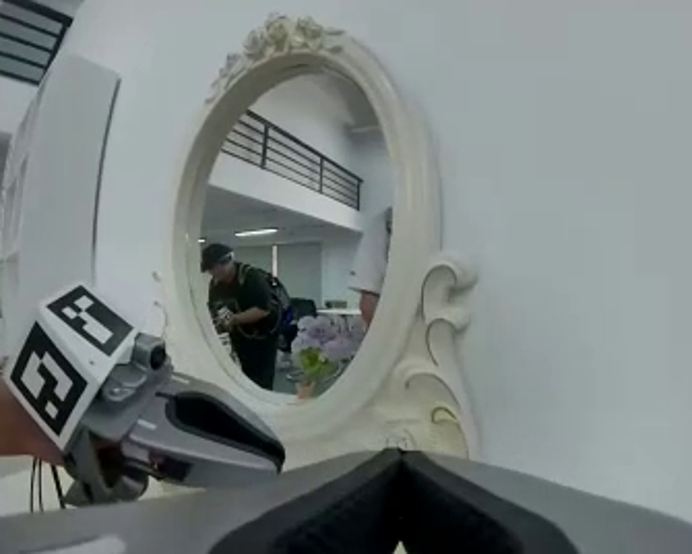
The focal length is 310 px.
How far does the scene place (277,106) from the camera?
0.526m

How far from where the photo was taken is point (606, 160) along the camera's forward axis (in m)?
0.270

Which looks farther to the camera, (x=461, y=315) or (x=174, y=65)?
(x=174, y=65)

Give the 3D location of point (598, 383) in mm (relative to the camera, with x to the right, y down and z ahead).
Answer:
(286, 120, 273)

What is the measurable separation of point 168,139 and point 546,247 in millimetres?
758

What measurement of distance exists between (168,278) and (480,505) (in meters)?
0.662

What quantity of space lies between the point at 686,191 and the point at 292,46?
58.1 centimetres

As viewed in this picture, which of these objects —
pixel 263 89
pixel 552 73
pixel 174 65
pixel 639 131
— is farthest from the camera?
pixel 174 65

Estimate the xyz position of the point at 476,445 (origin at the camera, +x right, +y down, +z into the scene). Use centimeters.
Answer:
(15.0, 20.1, 31.6)

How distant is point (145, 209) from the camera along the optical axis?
688 mm

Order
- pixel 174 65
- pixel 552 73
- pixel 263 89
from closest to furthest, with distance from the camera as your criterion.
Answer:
pixel 552 73 < pixel 263 89 < pixel 174 65

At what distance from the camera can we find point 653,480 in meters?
0.220

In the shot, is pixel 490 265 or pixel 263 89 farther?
pixel 263 89

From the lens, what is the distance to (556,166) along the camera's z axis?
0.300 m

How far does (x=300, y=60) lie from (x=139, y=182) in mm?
519

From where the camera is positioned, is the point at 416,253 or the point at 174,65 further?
the point at 174,65

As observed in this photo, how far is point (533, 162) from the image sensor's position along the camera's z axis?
1.026ft

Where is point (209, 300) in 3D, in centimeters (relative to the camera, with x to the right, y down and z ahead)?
(-27.3, 4.4, 61.4)

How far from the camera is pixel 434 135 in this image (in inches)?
14.53

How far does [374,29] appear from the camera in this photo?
0.409 m

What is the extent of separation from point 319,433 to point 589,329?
1.239ft

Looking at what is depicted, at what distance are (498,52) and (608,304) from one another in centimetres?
34.2

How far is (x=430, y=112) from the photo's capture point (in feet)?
1.216
